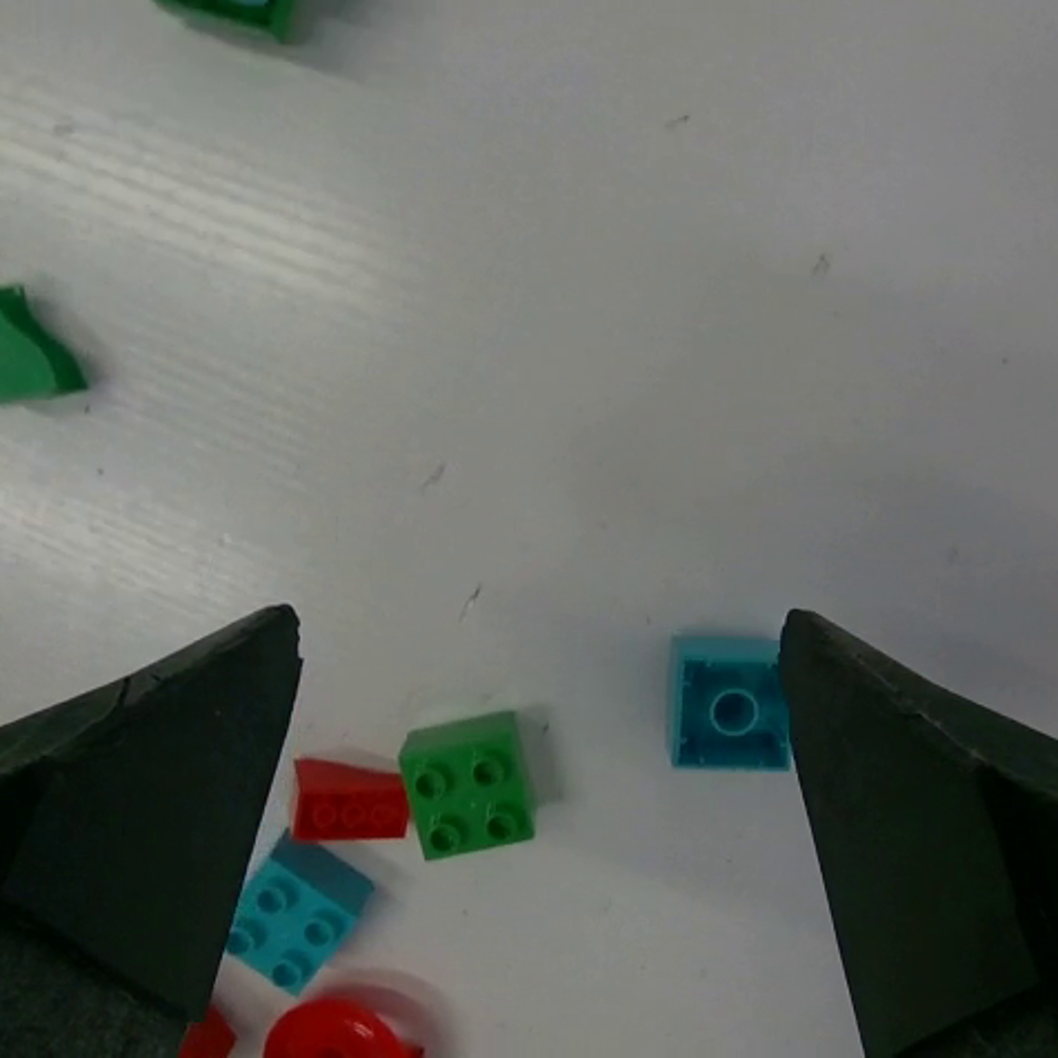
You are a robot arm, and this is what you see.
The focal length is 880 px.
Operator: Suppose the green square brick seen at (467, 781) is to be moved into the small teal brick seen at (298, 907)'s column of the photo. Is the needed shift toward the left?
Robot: yes
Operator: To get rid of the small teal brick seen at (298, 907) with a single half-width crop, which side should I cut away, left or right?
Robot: left
